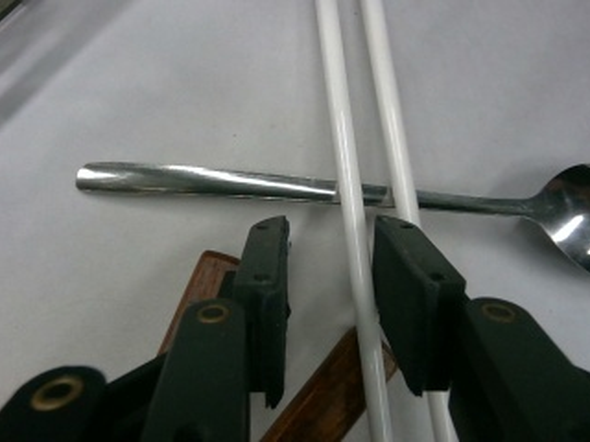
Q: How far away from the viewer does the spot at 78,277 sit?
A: 4.5 inches
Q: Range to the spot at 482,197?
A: 4.6 inches
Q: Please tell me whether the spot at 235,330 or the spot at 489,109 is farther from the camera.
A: the spot at 489,109
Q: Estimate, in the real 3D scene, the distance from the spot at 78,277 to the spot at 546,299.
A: 5.5 inches
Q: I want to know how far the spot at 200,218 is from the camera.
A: 4.7 inches
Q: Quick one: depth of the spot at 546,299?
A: 4.9 inches
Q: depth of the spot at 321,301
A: 4.6 inches
